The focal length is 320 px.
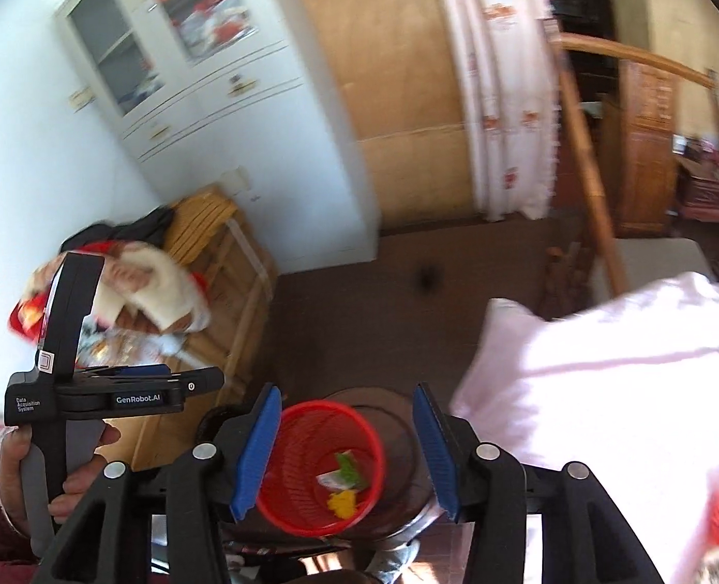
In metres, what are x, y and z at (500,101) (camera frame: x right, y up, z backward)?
(0.646, 0.878, -1.160)

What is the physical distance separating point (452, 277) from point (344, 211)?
53.8 centimetres

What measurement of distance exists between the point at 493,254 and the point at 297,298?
0.94m

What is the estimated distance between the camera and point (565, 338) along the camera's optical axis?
22.3 centimetres

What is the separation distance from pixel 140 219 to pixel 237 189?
414 mm

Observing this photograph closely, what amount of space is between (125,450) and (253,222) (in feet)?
3.41

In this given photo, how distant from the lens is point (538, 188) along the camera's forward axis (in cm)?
148.7

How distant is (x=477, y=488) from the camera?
66 mm

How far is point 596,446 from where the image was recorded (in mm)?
161

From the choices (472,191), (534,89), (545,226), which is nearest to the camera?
(534,89)

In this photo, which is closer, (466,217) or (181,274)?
(181,274)

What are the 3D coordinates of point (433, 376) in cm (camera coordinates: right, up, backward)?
(26.1, -29.2, -106.6)

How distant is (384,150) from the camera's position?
56.19 inches

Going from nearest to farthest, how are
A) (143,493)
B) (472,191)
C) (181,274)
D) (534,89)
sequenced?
(143,493) → (181,274) → (534,89) → (472,191)

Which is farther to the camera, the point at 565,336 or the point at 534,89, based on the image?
the point at 534,89

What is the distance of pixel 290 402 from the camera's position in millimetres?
1123

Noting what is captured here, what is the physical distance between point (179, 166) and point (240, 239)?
41.9cm

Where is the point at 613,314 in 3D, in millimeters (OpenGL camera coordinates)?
(231, -16, -221)

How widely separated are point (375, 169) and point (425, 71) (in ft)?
1.85

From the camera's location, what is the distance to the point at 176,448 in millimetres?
767

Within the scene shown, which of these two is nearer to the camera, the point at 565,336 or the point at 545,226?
the point at 565,336

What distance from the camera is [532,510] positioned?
6.1cm

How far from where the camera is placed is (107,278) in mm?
592
